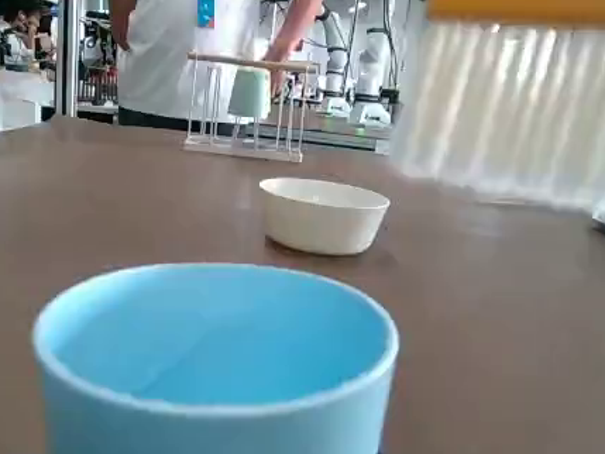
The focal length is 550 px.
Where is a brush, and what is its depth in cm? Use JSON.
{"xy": [553, 16], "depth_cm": 22.4}
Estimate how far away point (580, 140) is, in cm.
22.9
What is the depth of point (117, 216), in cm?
51.0
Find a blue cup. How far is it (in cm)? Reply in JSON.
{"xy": [217, 392], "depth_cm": 13.9}
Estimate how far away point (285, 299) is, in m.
0.14
